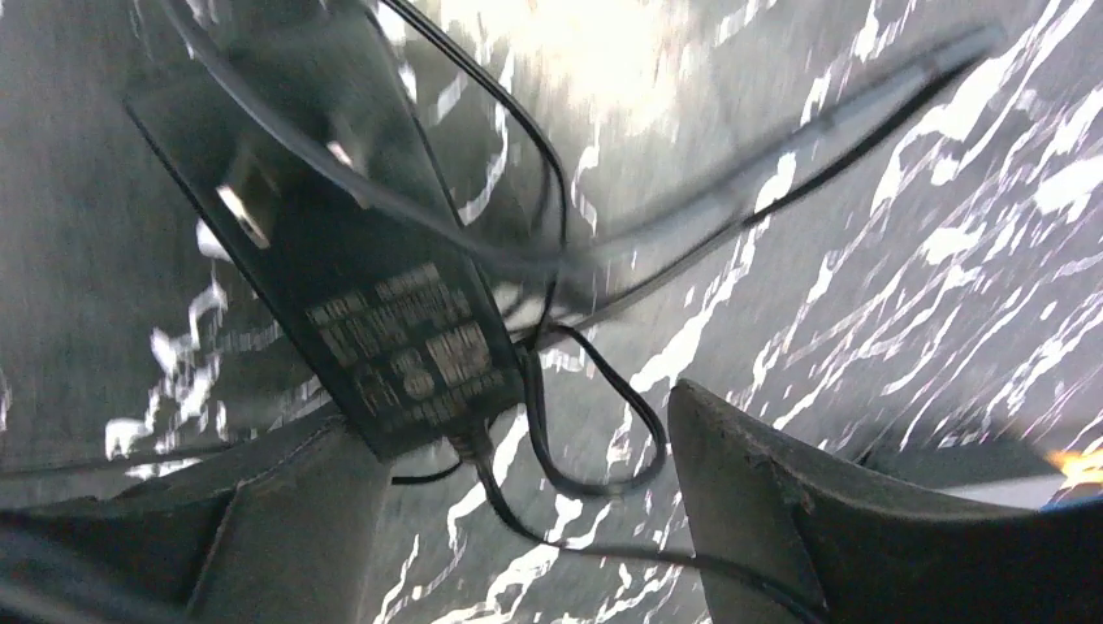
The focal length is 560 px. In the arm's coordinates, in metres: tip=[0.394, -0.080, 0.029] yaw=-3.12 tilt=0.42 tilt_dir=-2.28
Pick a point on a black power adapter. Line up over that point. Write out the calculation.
Black power adapter: pixel (351, 299)
Going straight down, the gripper lands at: (520, 357)
Error right in the picture ≈ -0.038 m
Error up in the picture ≈ 0.048 m
Picture right, in the arm's axes = (cos(yaw), sin(yaw)) = (cos(-3.12), sin(-3.12)) = (-1.000, -0.022)
Picture up, in the arm's axes = (-sin(yaw), cos(yaw)) = (0.022, -1.000)
Move = error right * picture right + error up * picture up = -0.038 * (-1.000, -0.022) + 0.048 * (0.022, -1.000) = (0.039, -0.047) m
New position = tip + move = (0.394, -0.080) + (0.039, -0.047) = (0.433, -0.127) m
Distance to move = sqrt(0.039^2 + (-0.047)^2) = 0.061 m
Already lined up (within 0.02 m)? 0.061 >= 0.02, so no
